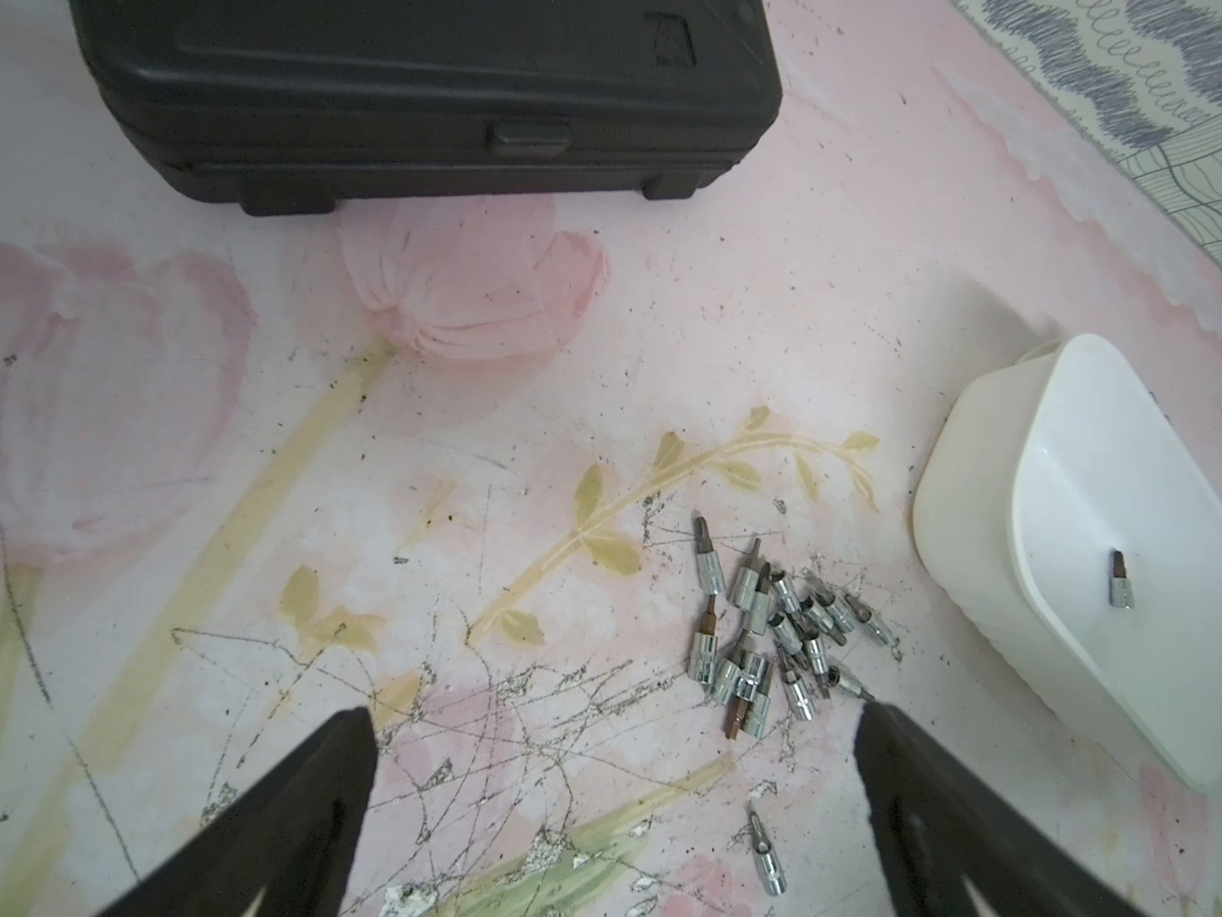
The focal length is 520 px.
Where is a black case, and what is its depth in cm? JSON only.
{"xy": [286, 106], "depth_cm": 14.3}
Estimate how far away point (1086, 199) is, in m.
0.43
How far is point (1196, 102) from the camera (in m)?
0.43
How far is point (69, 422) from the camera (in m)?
0.16
